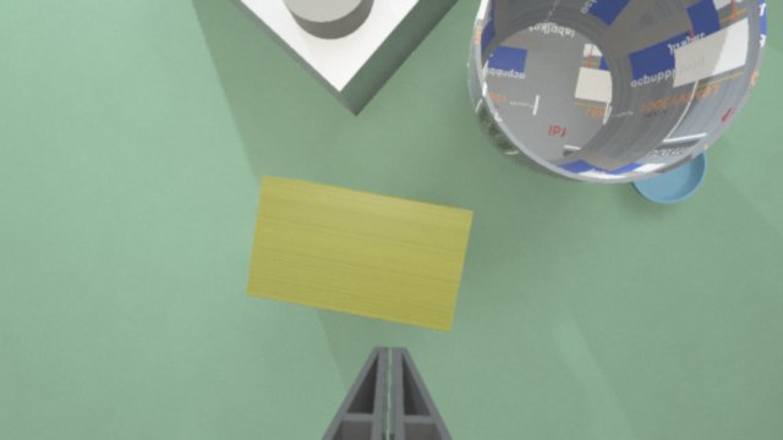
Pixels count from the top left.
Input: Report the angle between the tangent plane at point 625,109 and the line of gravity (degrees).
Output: 18 deg
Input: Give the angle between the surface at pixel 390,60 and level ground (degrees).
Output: 90 deg
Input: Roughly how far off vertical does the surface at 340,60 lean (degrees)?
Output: 90 deg
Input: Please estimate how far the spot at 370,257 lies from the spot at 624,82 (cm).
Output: 23 centimeters
